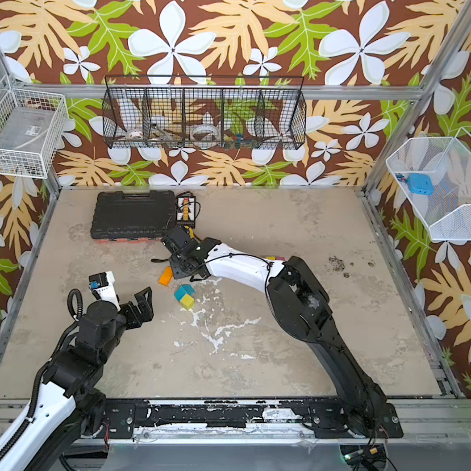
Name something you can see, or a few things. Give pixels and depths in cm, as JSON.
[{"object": "black and red tool case", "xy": [117, 215], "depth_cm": 109.7}, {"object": "black wire basket", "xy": [146, 112], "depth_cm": 98.0}]
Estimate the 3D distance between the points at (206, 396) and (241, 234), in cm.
50.0
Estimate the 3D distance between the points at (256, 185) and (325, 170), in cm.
25.8
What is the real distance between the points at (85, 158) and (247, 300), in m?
0.739
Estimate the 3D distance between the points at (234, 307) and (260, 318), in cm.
7.7
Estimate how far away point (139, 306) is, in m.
0.725
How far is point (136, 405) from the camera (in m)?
0.779
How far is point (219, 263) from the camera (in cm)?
69.0
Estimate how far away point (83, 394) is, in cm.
58.3
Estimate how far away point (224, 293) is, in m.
0.966
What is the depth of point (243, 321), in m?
0.909
